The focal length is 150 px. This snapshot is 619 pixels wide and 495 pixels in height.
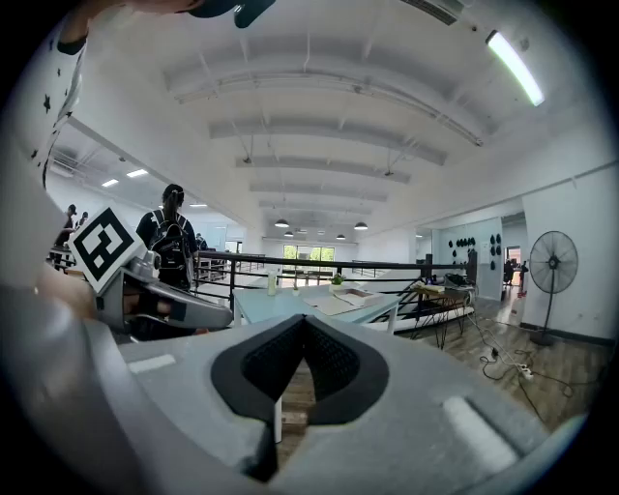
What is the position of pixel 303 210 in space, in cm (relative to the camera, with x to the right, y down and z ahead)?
(-15.0, -138.0, 587.3)

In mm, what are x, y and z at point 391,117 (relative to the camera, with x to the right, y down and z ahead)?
(1619, -2435, 2050)

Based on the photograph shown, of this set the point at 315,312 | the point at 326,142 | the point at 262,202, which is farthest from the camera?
the point at 262,202

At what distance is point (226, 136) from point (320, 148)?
225.6cm

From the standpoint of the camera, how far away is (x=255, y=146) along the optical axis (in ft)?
10.71

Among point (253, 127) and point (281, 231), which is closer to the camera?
point (253, 127)

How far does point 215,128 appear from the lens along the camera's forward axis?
2372mm

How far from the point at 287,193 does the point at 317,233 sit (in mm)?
2017

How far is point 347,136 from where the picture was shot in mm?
2606

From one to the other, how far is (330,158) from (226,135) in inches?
104.26

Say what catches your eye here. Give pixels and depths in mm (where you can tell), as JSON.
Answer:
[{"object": "backpack", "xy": [171, 242]}, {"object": "paper", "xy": [352, 293], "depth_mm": 1219}]

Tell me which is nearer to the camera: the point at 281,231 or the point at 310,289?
the point at 310,289

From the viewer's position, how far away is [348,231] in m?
6.21

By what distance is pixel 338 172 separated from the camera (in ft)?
14.09

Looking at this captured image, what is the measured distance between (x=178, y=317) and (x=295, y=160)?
14.916 ft

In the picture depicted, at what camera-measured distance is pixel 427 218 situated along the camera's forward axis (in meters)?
3.37

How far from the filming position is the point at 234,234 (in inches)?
210.62

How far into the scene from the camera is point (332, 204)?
19.358 feet
